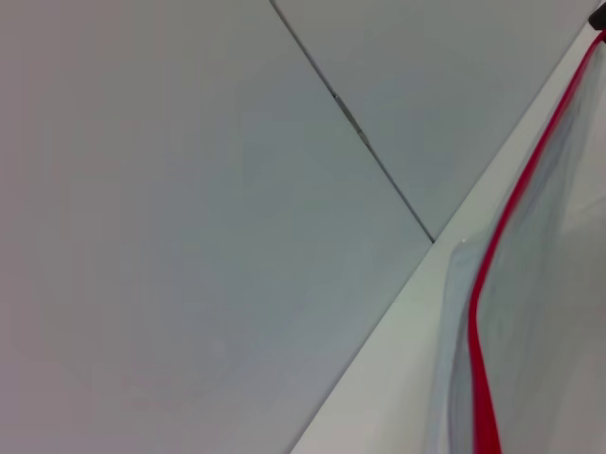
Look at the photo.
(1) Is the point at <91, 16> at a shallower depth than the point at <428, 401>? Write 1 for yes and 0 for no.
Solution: 1
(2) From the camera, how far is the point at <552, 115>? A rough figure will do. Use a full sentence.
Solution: Looking through the camera, the point at <552, 115> is about 540 millimeters away.
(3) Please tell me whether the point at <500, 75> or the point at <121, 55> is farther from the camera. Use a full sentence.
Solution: Depth comparison of the point at <500, 75> and the point at <121, 55>: the farther is the point at <500, 75>.
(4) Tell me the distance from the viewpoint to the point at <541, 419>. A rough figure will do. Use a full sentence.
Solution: Measured from the camera, the point at <541, 419> is 352 millimeters away.
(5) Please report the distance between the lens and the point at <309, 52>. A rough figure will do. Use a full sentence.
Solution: The range from the camera to the point at <309, 52> is 399 millimeters.
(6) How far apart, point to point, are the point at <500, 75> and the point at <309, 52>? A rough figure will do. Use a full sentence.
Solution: The distance separating the point at <500, 75> and the point at <309, 52> is roughly 219 millimeters.
